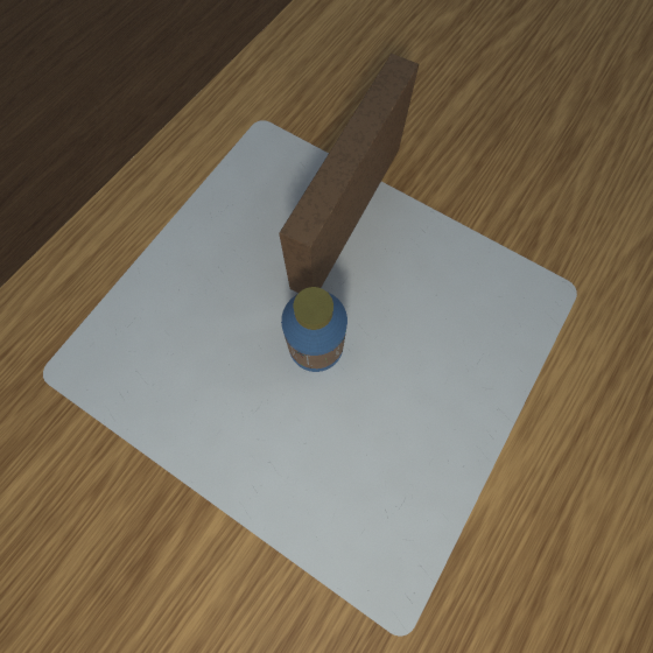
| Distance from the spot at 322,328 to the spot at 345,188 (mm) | 117 |
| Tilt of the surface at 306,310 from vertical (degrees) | 90 |
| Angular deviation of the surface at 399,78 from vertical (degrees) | 90 |
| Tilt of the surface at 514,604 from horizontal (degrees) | 0 |
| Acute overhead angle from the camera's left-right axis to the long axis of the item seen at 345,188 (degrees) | 63 |
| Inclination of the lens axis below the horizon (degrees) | 72 |
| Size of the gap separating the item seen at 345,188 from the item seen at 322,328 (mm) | 20 |
